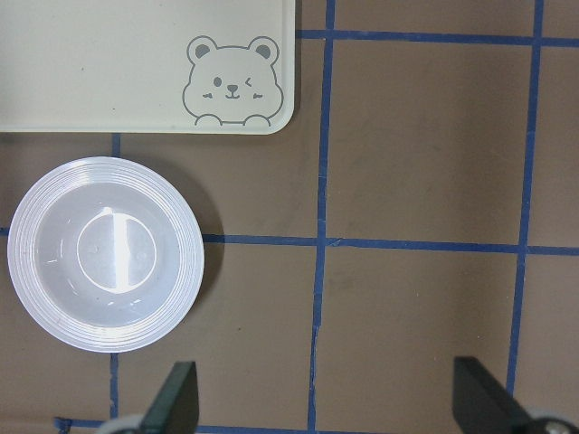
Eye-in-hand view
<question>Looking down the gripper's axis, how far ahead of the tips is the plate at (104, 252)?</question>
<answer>33.6 centimetres</answer>
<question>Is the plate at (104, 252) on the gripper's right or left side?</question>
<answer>left</answer>
